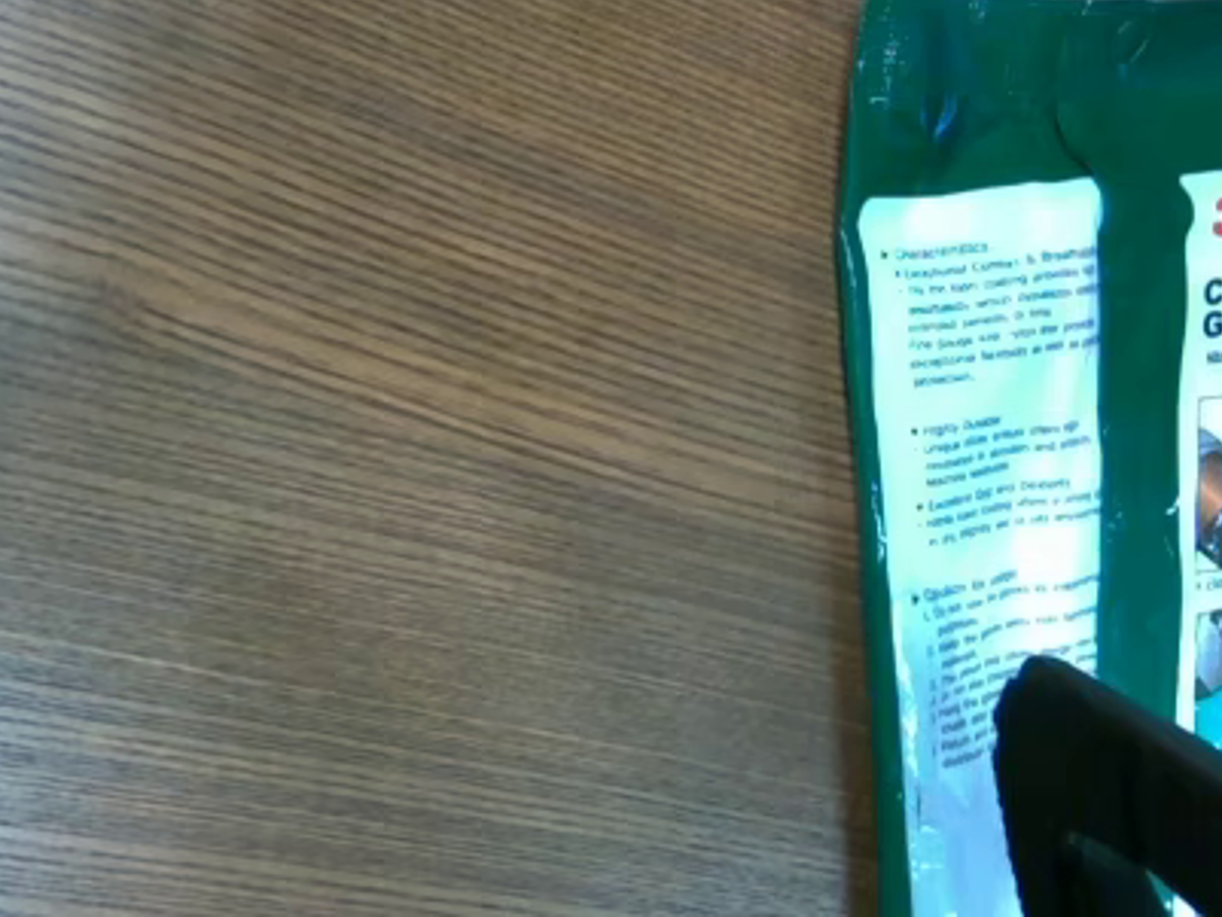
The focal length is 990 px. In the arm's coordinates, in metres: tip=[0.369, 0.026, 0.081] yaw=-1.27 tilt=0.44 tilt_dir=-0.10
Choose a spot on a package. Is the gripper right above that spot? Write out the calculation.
Package: at (1122, 184)
Where the gripper would land: (388, 523)
Gap right in the image ≈ 0.150 m
Gap up in the image ≈ 0.069 m
Image right, in the arm's axes = (cos(yaw), sin(yaw)) = (cos(-1.27), sin(-1.27)) = (0.296, -0.955)
Image up, in the arm's axes = (-sin(yaw), cos(yaw)) = (0.955, 0.296)
Move = gap right × image right + gap up × image up = 0.150 × (0.296, -0.955) + 0.069 × (0.955, 0.296) = (0.110, -0.123) m
Target = tip + move = (0.369, 0.026) + (0.110, -0.123) = (0.479, -0.097) m
Distance to move = √(0.110² + (-0.123)²) = 0.165 m
Lined up (within 0.02 m)? 0.165 ≥ 0.02, so no
